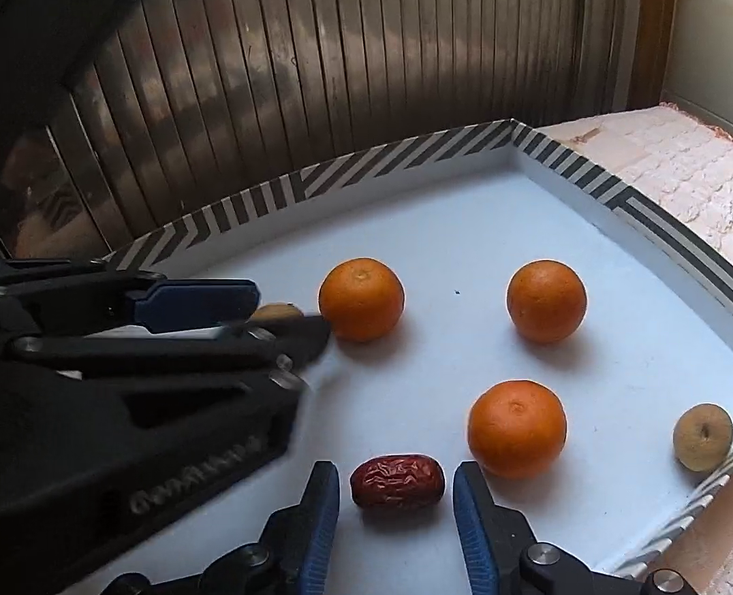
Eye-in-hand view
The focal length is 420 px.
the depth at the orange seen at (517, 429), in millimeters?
Approximately 112 millimeters.

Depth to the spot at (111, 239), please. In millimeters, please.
Approximately 290 millimeters.

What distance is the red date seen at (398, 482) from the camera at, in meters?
Approximately 0.111 meters.

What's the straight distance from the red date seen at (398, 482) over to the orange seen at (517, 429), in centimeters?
Approximately 3.8 centimeters.

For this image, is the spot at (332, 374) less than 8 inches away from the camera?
Yes.

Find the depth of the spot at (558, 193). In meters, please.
Approximately 0.235 meters.

